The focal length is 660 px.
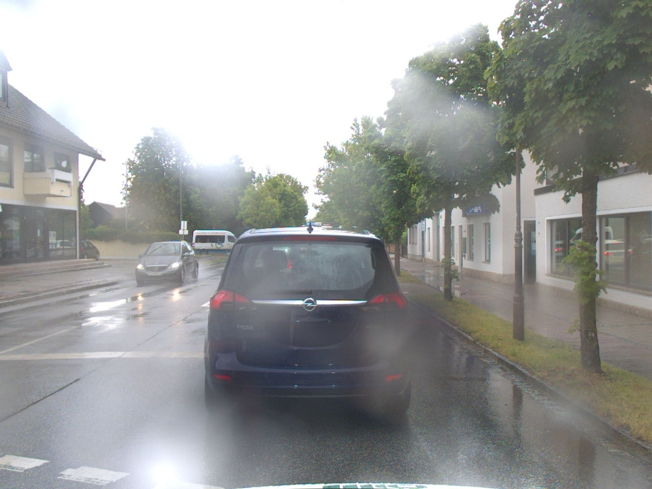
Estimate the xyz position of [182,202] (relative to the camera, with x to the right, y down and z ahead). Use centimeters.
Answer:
(-1152, -321, 5303)

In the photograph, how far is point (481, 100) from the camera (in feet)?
48.7

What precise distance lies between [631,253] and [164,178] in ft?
158

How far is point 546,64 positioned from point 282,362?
4079mm

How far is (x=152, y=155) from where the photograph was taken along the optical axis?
5660 centimetres

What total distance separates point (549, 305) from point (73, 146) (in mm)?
27605

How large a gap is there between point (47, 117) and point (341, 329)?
37694 millimetres

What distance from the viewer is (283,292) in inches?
203

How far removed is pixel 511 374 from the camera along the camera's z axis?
7870 millimetres

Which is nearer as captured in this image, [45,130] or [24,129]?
[24,129]

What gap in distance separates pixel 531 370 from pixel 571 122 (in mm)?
2868

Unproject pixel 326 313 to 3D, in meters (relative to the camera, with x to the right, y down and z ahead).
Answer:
(0.00, 0.51, 5.15)

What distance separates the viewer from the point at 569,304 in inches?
609

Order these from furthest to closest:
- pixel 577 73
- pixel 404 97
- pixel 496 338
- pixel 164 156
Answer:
pixel 164 156, pixel 404 97, pixel 496 338, pixel 577 73

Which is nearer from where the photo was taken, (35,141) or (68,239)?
(35,141)

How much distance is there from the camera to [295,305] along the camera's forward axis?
5.21 m

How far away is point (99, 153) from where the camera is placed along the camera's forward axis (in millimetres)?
38607

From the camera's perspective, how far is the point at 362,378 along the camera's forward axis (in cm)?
512

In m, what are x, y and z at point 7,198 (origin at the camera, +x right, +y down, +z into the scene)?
(-14.37, -1.97, 29.96)

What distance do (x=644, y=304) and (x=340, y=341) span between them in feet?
33.5

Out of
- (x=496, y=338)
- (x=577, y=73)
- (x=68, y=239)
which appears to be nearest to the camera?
(x=577, y=73)

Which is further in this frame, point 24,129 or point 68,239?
point 68,239

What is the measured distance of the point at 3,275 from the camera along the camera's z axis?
26.4m
